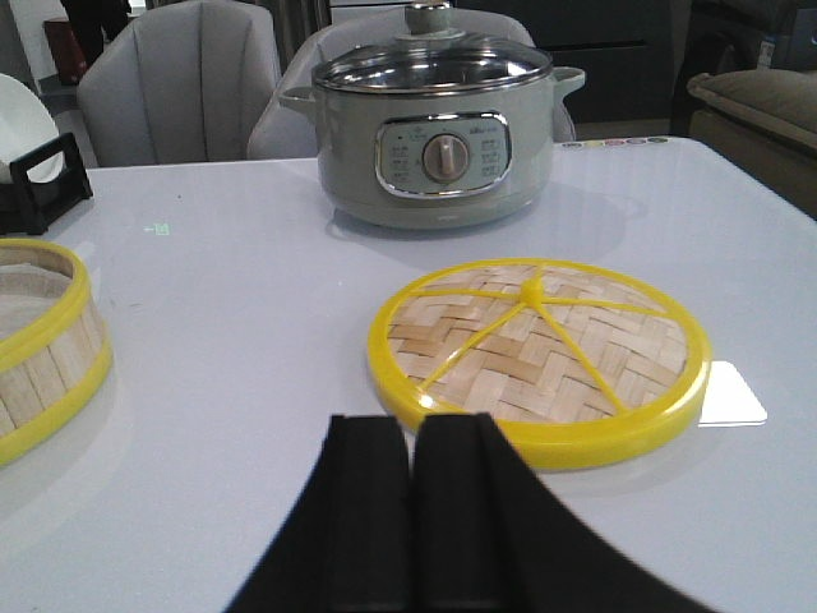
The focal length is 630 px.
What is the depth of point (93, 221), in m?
0.70
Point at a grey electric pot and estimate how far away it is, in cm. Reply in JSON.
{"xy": [433, 128], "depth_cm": 54.0}
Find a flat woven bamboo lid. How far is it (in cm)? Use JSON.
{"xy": [536, 362], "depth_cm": 37.0}
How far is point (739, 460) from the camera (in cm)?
34.0
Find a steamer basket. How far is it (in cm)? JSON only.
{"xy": [38, 346], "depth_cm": 37.4}
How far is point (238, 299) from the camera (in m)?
0.53
